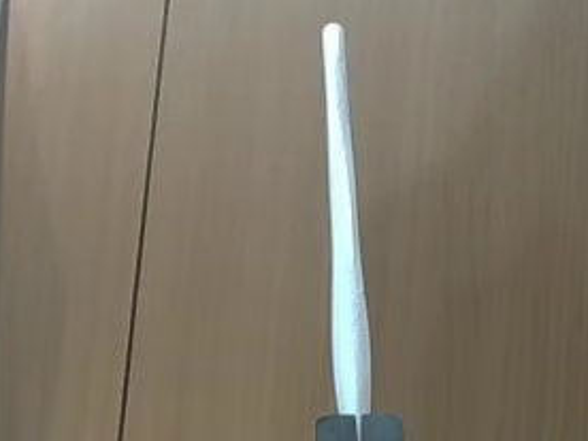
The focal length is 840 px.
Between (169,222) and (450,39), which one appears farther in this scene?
(169,222)

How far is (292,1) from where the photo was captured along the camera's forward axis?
0.480 m

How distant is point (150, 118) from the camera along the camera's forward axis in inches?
22.88

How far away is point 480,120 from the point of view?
15.18 inches

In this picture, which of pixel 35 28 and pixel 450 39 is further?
pixel 35 28

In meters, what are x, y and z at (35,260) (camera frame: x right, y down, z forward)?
(-0.210, 0.033, 0.682)

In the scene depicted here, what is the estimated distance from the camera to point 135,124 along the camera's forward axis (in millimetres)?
593

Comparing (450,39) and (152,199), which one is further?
(152,199)

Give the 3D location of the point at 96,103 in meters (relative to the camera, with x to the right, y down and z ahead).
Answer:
(-0.147, -0.087, 0.630)

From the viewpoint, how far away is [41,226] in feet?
2.219

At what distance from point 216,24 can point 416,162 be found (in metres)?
0.187

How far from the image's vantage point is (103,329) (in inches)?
23.86

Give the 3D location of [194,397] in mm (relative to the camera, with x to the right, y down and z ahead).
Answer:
(-62, 111, 522)

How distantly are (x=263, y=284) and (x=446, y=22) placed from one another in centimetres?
17.9

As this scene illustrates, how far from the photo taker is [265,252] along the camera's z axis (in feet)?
1.590

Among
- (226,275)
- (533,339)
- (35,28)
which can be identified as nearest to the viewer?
(533,339)

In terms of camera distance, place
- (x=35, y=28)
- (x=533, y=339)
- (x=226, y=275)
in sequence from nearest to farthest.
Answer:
(x=533, y=339) < (x=226, y=275) < (x=35, y=28)

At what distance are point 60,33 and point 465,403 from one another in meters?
0.458

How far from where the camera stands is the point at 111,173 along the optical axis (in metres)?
0.609

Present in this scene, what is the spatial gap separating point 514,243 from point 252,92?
200 mm

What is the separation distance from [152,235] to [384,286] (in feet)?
0.685

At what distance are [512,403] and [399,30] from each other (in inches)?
7.50

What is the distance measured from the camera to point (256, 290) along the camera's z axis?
48.8 centimetres
